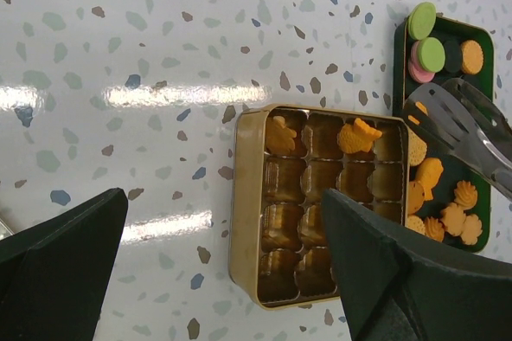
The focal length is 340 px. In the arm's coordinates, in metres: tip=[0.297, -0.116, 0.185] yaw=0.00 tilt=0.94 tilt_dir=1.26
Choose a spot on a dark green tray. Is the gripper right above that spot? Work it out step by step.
Dark green tray: at (401, 59)
Spot straight below the gripper: (155, 172)
Error right in the image: about 0.294 m
Error up in the image: about 0.133 m
Image right, in the arm's axes = (cos(yaw), sin(yaw)) = (cos(0.00), sin(0.00)) = (1.000, 0.000)
Image up, in the arm's axes = (-sin(yaw), cos(yaw)) = (0.000, 1.000)
Move = error right * image right + error up * image up = 0.294 * (1.000, 0.000) + 0.133 * (0.000, 1.000) = (0.294, 0.133) m
Target = tip + move = (0.297, -0.116) + (0.294, 0.133) = (0.591, 0.017) m
Distance to move = sqrt(0.294^2 + 0.133^2) = 0.323 m
Lined up (within 0.02 m)? 0.323 >= 0.02, so no
